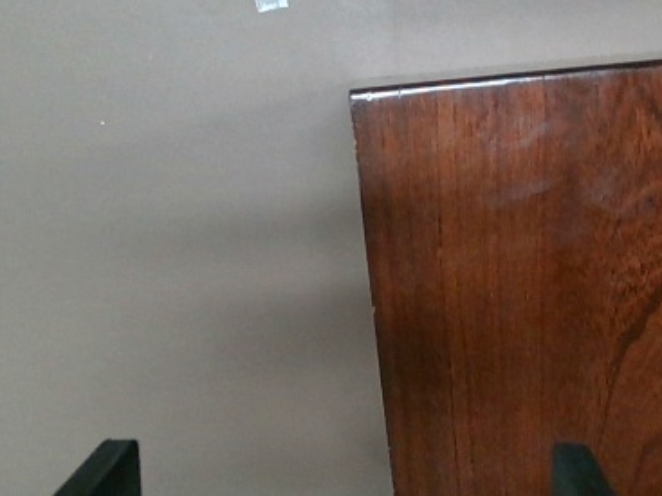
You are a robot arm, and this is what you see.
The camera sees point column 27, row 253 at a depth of 58.8 centimetres.
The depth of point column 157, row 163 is 56.4 centimetres.
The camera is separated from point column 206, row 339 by 60.0 centimetres.
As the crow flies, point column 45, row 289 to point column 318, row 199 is 23.6 centimetres.
